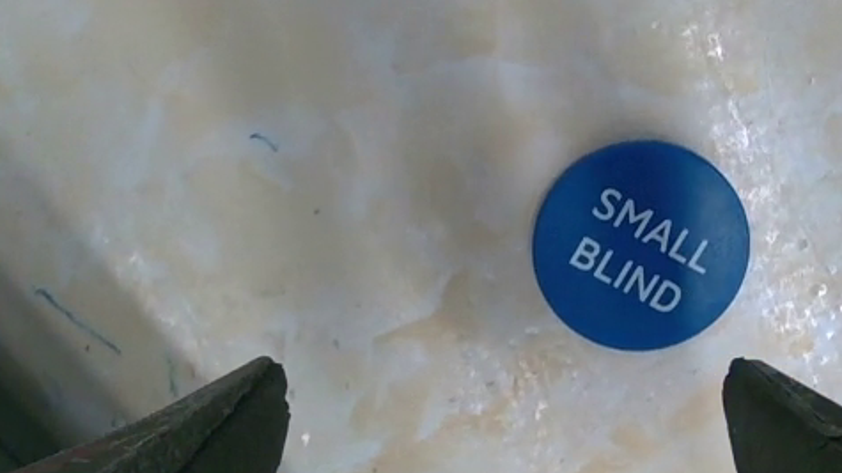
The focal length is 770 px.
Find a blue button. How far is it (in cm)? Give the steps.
Pixel: (642, 225)
Endpoints: (564, 321), (714, 171)
Span in the image = sqrt((714 - 564)^2 + (321 - 171)^2) = 212 px
True span ≈ 4.8 cm
Distance from the camera = focal length * true span / span in the image = 770 * 4.8 / 212 = 17.4 cm
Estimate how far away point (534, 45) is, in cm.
16.3
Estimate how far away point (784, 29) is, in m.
0.16
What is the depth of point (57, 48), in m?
0.17
